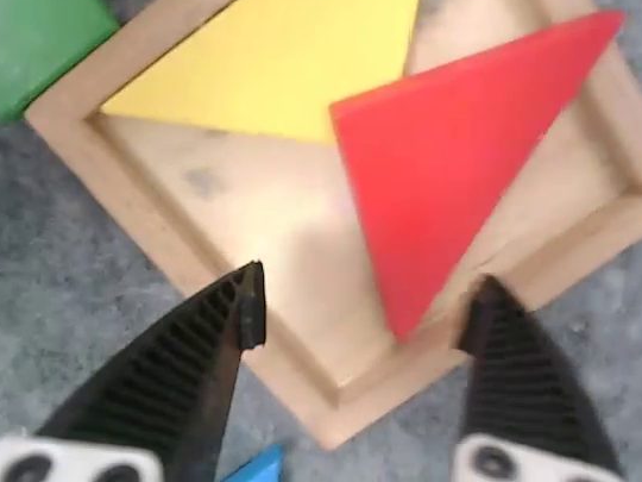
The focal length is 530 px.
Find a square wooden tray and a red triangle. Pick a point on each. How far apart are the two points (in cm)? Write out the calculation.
Square wooden tray: pixel (155, 214), depth ≈ 13.3 cm
Red triangle: pixel (463, 149), depth ≈ 13.3 cm
Difference across the image ≈ 7.8 cm
Depth difference = 13.3 − 13.3 = 0.0 cm
Straight-line distance = √(difference across the image² + depth difference²) = √(7.8² + 0.0²) = 7.8 cm
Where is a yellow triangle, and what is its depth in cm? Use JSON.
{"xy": [296, 30], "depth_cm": 12.5}
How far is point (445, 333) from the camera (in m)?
0.150
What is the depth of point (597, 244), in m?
0.146
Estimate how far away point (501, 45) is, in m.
0.134
